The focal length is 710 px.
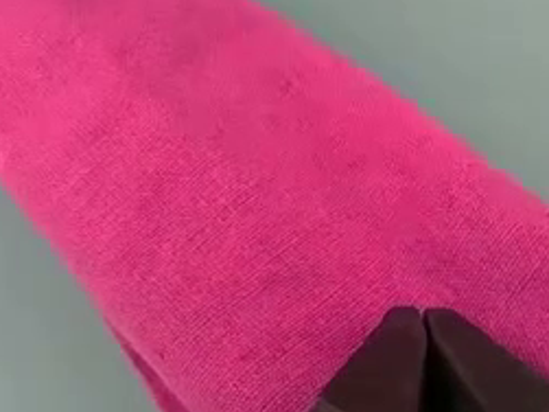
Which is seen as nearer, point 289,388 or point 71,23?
point 289,388

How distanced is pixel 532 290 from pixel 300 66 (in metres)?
0.067

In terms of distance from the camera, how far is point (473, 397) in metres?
0.073

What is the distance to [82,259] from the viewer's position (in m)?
0.141

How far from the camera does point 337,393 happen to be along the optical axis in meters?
0.075

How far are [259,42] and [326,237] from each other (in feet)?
0.165

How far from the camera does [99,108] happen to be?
6.02 inches

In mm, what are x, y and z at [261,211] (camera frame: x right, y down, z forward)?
(-2, 1, 133)

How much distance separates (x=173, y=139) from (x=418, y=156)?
49 millimetres

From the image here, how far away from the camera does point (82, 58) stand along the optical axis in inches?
6.33

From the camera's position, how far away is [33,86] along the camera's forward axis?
0.162 m

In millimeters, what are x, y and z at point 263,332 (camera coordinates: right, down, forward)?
(-2, 22, 122)

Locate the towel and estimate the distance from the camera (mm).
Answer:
(239, 193), 136 mm

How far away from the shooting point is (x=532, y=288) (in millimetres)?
112

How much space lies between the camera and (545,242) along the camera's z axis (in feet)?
0.376

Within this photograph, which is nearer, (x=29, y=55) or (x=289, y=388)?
(x=289, y=388)

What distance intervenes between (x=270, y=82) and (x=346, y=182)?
3.0 centimetres
